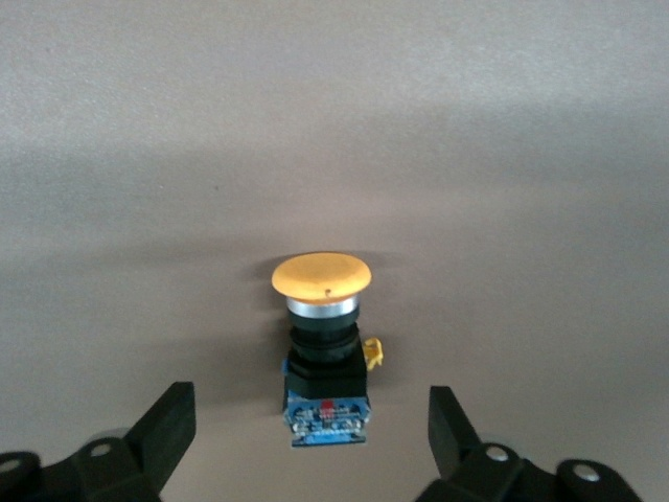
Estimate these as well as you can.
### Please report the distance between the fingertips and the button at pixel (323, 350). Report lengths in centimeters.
2.7cm

